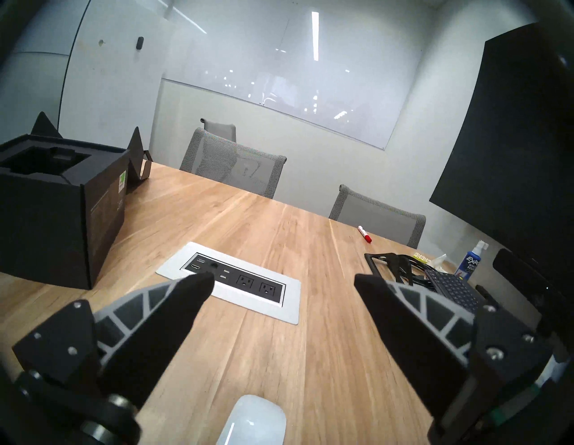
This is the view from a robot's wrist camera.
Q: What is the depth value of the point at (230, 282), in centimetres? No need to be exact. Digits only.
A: 38
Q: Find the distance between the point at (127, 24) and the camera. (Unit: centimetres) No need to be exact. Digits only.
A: 144
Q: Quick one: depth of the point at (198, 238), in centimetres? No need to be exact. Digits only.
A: 47
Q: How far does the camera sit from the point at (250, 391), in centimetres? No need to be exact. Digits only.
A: 22
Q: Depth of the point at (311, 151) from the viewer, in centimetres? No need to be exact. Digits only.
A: 247
